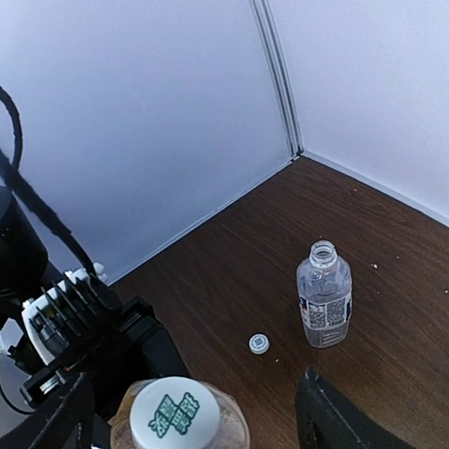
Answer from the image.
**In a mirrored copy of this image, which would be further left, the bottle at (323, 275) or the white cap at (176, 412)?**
the bottle

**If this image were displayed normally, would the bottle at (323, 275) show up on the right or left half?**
right

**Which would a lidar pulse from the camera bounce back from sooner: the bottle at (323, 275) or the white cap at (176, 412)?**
the white cap

